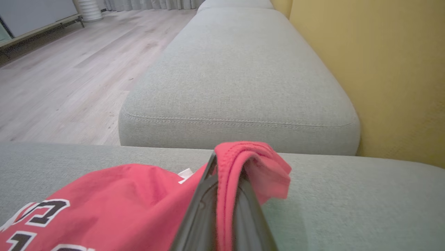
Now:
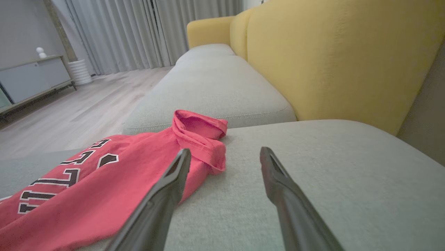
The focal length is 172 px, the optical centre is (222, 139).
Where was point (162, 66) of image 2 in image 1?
[181, 8]
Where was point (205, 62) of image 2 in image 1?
[238, 16]
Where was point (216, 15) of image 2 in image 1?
out of view
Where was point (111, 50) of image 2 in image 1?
out of view
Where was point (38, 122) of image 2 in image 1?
[41, 63]
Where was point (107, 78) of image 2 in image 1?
[118, 16]
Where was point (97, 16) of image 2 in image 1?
out of view
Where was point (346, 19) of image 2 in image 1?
out of view
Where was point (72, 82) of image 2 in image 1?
[80, 17]
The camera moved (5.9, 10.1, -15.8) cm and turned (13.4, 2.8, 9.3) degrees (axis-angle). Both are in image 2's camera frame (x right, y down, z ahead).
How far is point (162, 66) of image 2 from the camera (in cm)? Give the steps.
In image 1: (181, 8)
Lens distortion: small
Without the rotation = (181, 8) rotated by (-13.4, -2.8, -9.3) degrees = (162, 69)
Parallax in y = 69 − 66 = 3 px, too small to triangulate
Estimated depth ≈ 331.2 cm
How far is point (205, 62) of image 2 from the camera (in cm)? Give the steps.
In image 1: (238, 16)
Lens distortion: small
Without the rotation = (238, 16) rotated by (-13.4, -2.8, -9.3) degrees = (214, 69)
Parallax in x = 214 − 205 = 9 px, too small to triangulate
Estimated depth ≈ 108.0 cm
